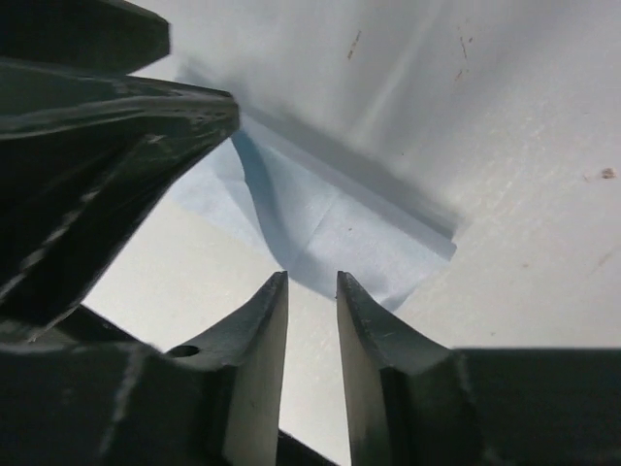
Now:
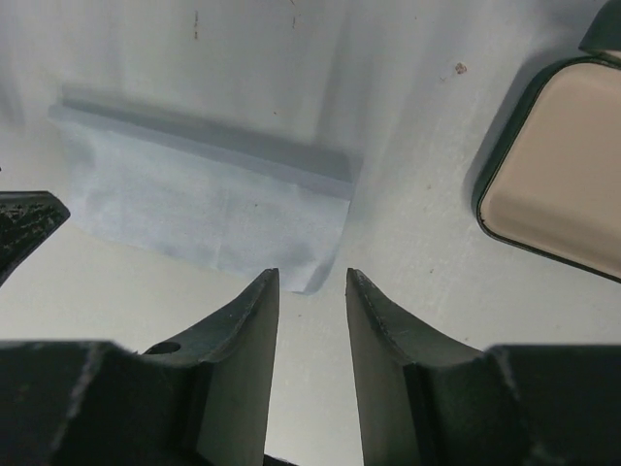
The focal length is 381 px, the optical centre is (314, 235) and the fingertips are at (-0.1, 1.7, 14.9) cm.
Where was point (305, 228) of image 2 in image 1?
[389, 263]
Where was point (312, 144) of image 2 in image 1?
[427, 194]
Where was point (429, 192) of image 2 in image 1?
[523, 270]
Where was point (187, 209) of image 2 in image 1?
[279, 210]
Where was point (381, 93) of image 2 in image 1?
[517, 171]
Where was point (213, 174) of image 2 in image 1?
[316, 189]
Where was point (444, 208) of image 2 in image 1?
[532, 287]
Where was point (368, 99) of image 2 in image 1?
[501, 172]
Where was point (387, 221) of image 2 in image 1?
[470, 281]
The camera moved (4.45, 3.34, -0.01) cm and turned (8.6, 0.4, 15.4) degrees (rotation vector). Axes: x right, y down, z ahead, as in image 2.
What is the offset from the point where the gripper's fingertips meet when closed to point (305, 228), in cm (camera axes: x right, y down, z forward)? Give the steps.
In image 1: (389, 263)
Lens distortion: small
Without the rotation = (389, 263) rotated by (-8.6, -0.4, -15.4) degrees = (400, 300)
Disparity in x = 400 - 305 = 95 px
Pixels from centre = 400 - 314 = 86 px
Depth = (focal length * move right - pixels from centre * move ahead) / disparity = (381 * 4.45 - 86 * (-0.01)) / 95 = (1695.45 - (-0.86)) / 95 = 1696.31 / 95 = 17.9 cm
Right of the camera = (x - centre x) * depth / focal length = (305 - 314) * 17.9 / 381 = -0.4 cm
Down from the camera = (y - centre y) * depth / focal length = (228 - 235) * 17.9 / 381 = -0.3 cm
From the fingertips = (right, down, depth) - fingertips = (-0.4, -0.3, 17.9) - (-0.1, 1.7, 14.9) = (-0.3, -2.0, 3.0) cm
Would closing now pinch that exact spot? no
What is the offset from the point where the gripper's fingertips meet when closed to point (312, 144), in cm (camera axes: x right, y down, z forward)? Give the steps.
In image 1: (427, 194)
Lens distortion: small
Without the rotation = (427, 194) rotated by (-8.6, -0.4, -15.4) degrees = (416, 223)
Disparity in x = 416 - 312 = 104 px
Pixels from centre = 416 - 314 = 102 px
Depth = (focal length * move right - pixels from centre * move ahead) / disparity = (381 * 4.45 - 102 * (-0.01)) / 104 = (1695.45 - (-1.02)) / 104 = 1696.47 / 104 = 16.3 cm
Right of the camera = (x - centre x) * depth / focal length = (312 - 314) * 16.3 / 381 = -0.1 cm
Down from the camera = (y - centre y) * depth / focal length = (144 - 235) * 16.3 / 381 = -3.9 cm
From the fingertips = (right, down, depth) - fingertips = (-0.1, -3.9, 16.3) - (-0.1, 1.7, 14.9) = (0.0, -5.6, 1.4) cm
Would closing now pinch that exact spot? no
